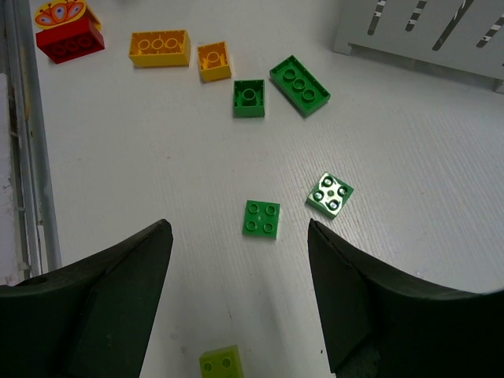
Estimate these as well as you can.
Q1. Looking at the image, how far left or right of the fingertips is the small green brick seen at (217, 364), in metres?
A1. Estimate: 0.023 m left.

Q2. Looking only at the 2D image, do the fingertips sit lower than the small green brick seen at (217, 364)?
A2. No.

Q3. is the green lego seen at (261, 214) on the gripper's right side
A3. yes

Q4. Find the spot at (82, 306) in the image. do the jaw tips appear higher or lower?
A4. In the image, the jaw tips appear higher than the spot at (82, 306).

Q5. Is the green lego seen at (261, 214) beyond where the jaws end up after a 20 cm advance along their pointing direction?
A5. no

